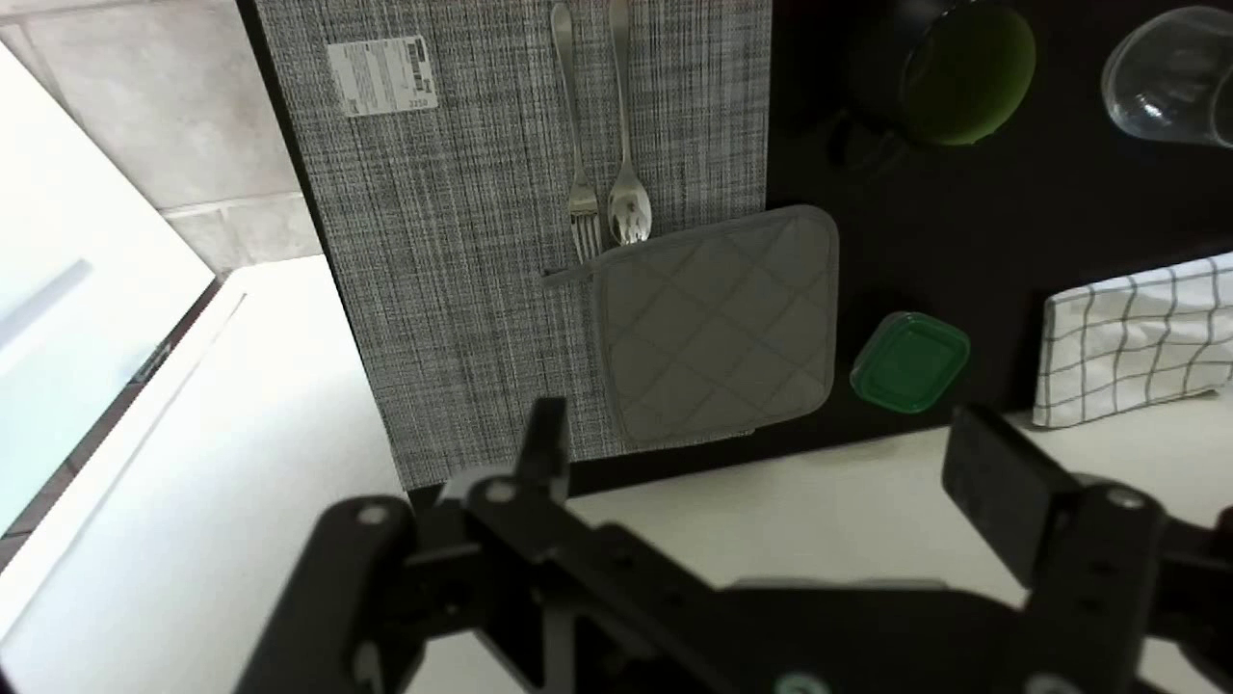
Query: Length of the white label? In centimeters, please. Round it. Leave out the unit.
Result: 6
